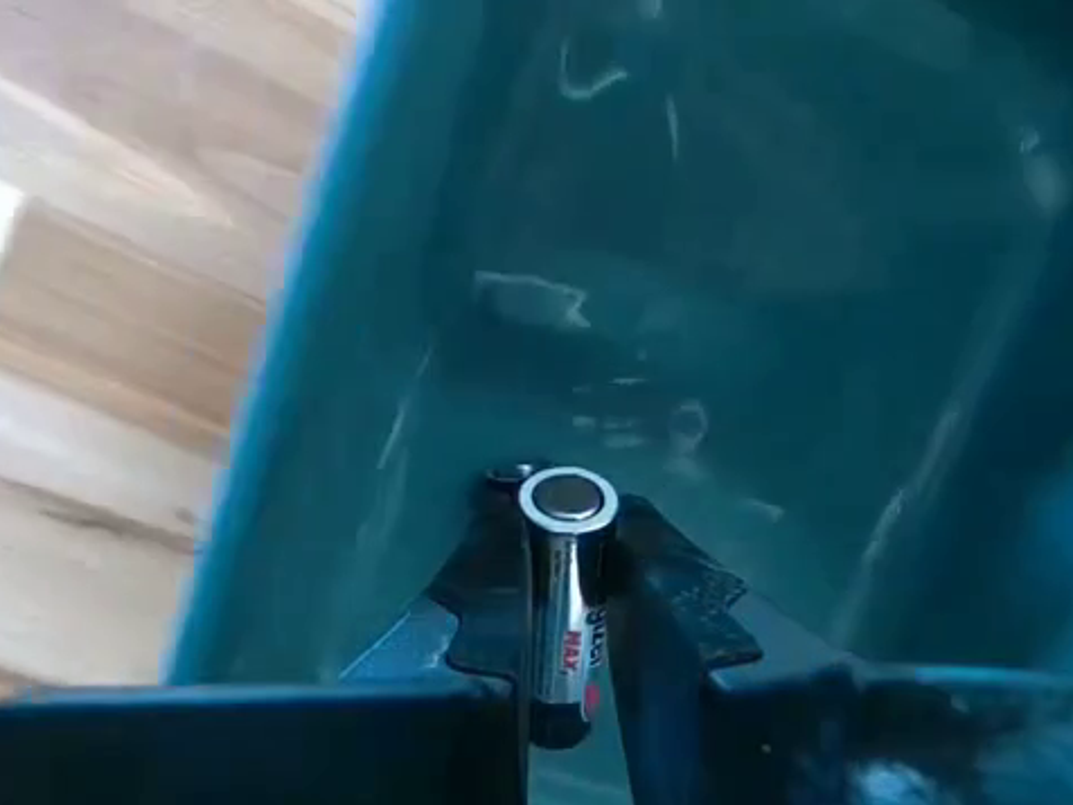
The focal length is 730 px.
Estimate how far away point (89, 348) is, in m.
0.133
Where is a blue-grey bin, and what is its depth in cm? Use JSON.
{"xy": [749, 251], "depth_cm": 14.5}
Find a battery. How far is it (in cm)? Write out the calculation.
Pixel: (564, 494)
Edges: (568, 467), (568, 747)
Size in the image = 747 − 467 = 280 px
True size ≈ 3.7 cm
Depth = focal length × true size / size in the image = 730 × 3.7 / 280 = 9.6 cm
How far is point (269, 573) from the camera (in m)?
0.145
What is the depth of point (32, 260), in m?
0.129
